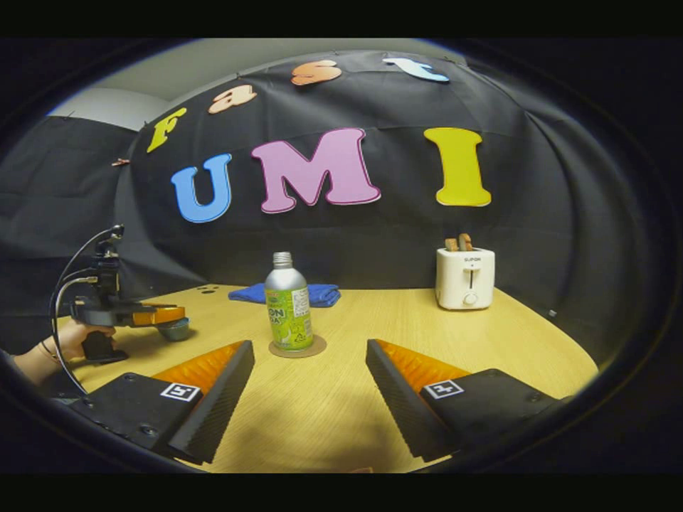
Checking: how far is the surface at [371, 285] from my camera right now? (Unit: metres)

approximately 0.666m

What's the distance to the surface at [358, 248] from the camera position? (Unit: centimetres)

approximately 64.1cm

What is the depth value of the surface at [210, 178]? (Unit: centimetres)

approximately 63.6cm

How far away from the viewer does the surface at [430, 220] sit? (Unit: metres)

approximately 0.577m

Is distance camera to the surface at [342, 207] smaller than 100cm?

yes

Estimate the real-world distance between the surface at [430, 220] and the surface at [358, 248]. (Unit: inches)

approximately 9.5in

